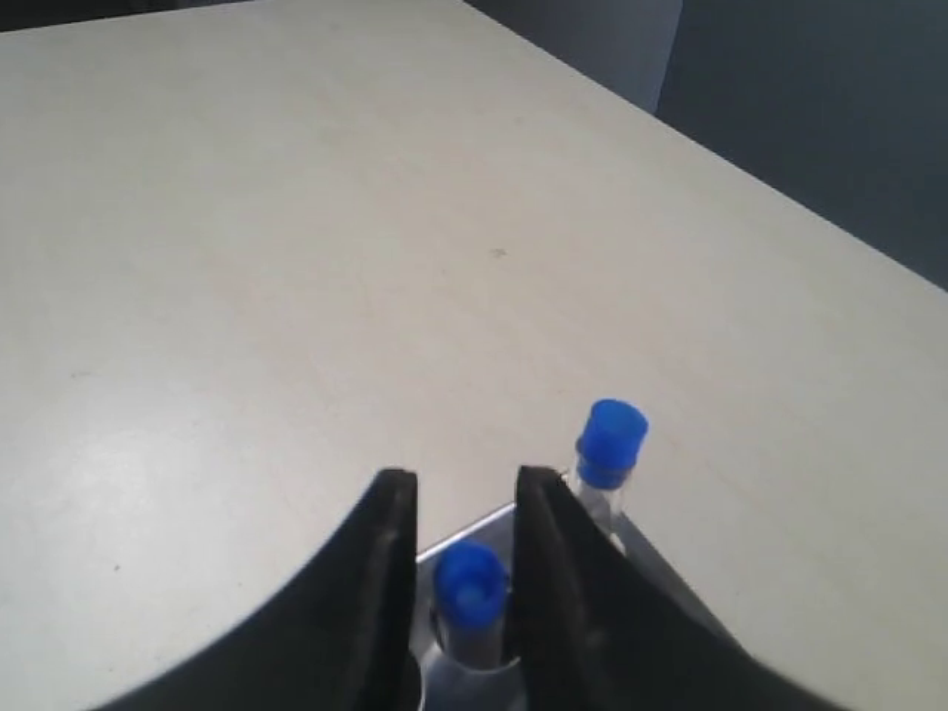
Query: I want to know the distance between the gripper fingertips and the blue-capped tube at (471,578).
Result: 0.4 inches.
